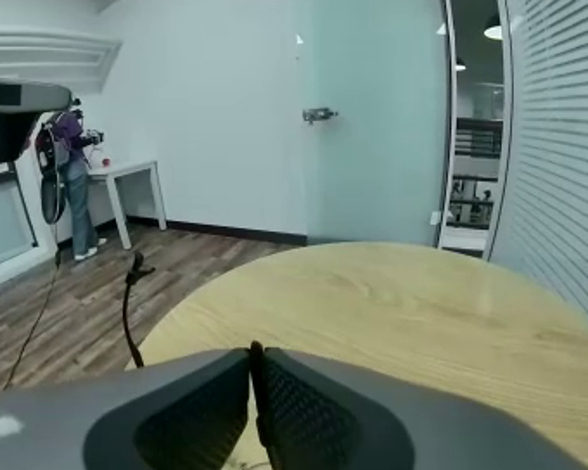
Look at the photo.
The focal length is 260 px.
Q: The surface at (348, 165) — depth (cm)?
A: 166
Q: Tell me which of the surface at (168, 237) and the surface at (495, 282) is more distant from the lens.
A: surface at (168, 237)
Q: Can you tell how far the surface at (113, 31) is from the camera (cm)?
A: 179
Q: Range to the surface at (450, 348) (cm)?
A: 26
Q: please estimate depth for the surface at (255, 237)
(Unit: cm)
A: 219
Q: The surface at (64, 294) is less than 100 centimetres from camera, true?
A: no
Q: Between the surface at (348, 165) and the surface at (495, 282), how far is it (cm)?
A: 140
